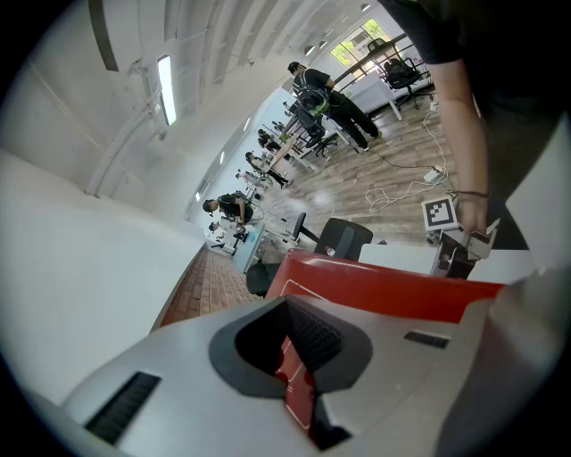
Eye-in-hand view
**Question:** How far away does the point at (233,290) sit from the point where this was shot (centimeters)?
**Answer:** It's about 106.3 cm away.

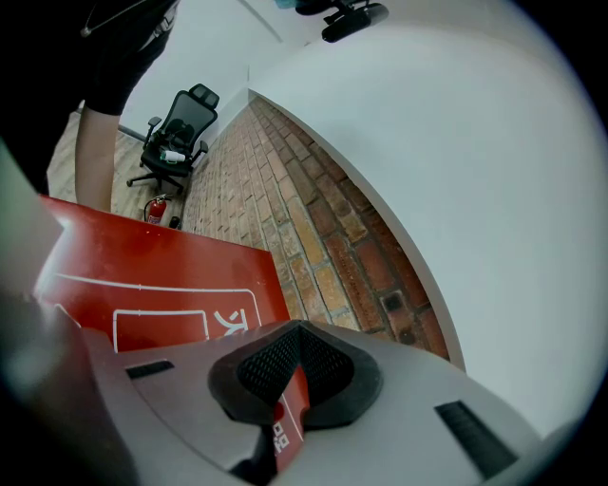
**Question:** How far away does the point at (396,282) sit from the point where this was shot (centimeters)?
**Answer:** It's about 26.1 cm away.

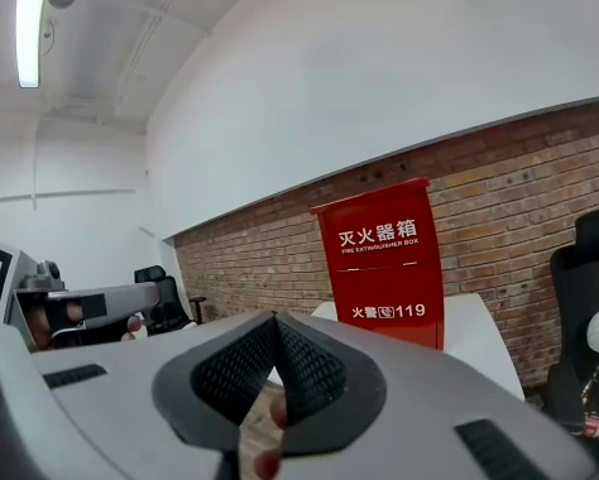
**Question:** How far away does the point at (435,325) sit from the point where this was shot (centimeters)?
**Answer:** It's about 49.4 cm away.

